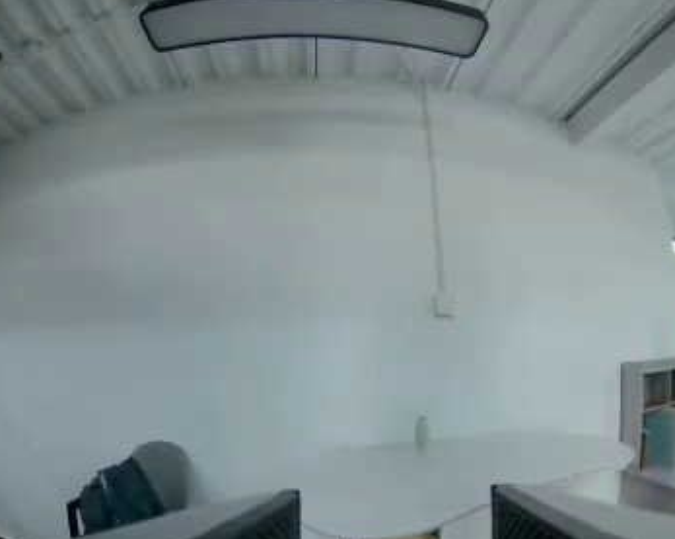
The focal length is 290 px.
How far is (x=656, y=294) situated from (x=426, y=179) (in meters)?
1.654

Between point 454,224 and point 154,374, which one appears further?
point 454,224

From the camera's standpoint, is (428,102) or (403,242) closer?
(403,242)

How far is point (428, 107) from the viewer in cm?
146.7

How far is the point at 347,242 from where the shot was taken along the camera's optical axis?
123.5 cm

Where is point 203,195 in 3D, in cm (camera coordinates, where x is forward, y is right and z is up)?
(129.2, -58.6, 33.5)

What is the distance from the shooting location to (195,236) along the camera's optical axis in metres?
1.237

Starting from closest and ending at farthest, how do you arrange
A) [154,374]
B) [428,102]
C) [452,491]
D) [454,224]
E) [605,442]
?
1. [452,491]
2. [605,442]
3. [154,374]
4. [454,224]
5. [428,102]

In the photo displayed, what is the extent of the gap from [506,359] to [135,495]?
1641mm

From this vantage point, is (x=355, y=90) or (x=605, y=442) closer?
(x=605, y=442)

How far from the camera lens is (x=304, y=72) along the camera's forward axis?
1490 mm

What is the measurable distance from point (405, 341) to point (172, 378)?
0.954m

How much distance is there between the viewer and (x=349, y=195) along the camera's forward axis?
51.09 inches

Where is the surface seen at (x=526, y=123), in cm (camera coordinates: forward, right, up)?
(148.8, 105.1, 91.8)

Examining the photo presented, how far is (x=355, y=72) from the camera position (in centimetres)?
149.3

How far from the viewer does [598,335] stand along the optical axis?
1.135 m

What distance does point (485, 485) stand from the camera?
57.0 cm

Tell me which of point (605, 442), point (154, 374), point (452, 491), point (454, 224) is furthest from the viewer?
point (454, 224)

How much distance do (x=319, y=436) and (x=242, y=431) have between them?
1.009 feet

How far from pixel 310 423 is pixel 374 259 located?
2.314 feet

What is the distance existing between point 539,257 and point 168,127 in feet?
6.353

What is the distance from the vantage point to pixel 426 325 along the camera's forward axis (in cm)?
114.0

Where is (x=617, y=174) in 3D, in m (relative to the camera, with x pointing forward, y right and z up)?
(1.447, 1.792, 0.758)
